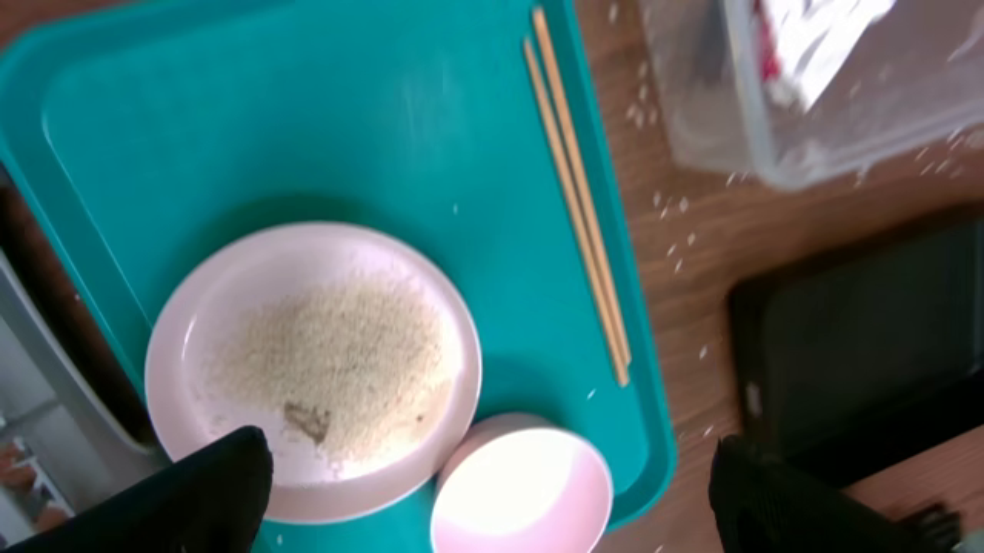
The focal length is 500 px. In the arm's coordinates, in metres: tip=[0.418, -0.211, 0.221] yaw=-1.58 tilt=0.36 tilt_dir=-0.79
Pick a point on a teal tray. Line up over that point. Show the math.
Teal tray: pixel (212, 120)
Where the gripper would land: (400, 264)
Offset right in the picture ≈ -0.096 m
Offset up in the picture ≈ 0.080 m
Picture right, in the arm's axes = (cos(yaw), sin(yaw)) = (cos(-1.58), sin(-1.58)) = (-0.009, -1.000)
Picture up, in the arm's axes = (-sin(yaw), cos(yaw)) = (1.000, -0.009)
Move = offset right × picture right + offset up × picture up = -0.096 × (-0.009, -1.000) + 0.080 × (1.000, -0.009) = (0.081, 0.095) m
New position = tip + move = (0.418, -0.211) + (0.081, 0.095) = (0.499, -0.116) m
Distance to move = √(0.081² + 0.095²) = 0.125 m
Lined up to begin with (within 0.02 m)? 0.125 ≥ 0.02, so no
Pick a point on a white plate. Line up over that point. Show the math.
White plate: pixel (288, 258)
Where the gripper would land: (400, 264)
Offset right in the picture ≈ -0.062 m
Offset up in the picture ≈ 0.005 m
Picture right, in the arm's axes = (cos(yaw), sin(yaw)) = (cos(-1.58), sin(-1.58)) = (-0.009, -1.000)
Picture up, in the arm's axes = (-sin(yaw), cos(yaw)) = (1.000, -0.009)
Move = offset right × picture right + offset up × picture up = -0.062 × (-0.009, -1.000) + 0.005 × (1.000, -0.009) = (0.006, 0.062) m
New position = tip + move = (0.418, -0.211) + (0.006, 0.062) = (0.424, -0.149) m
Distance to move = √(0.006² + 0.062²) = 0.062 m
Lined up to begin with (within 0.02 m)? 0.062 ≥ 0.02, so no
